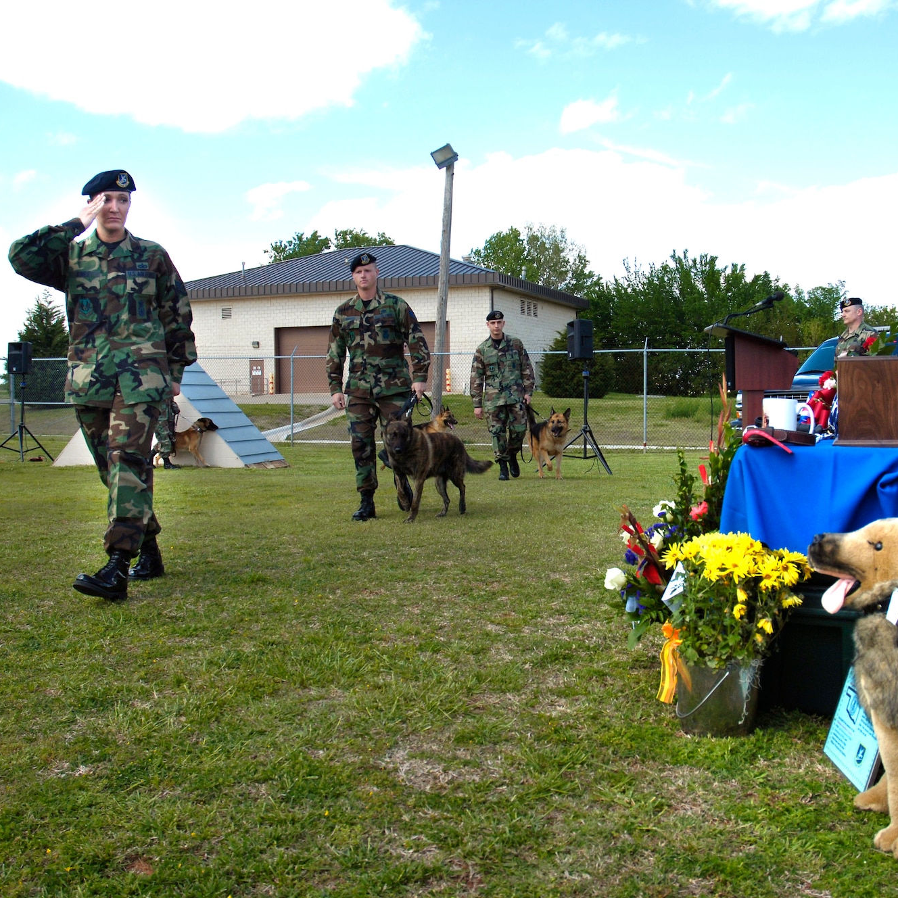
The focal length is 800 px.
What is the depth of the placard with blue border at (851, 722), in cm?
257.8
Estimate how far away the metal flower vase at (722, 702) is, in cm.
290.4
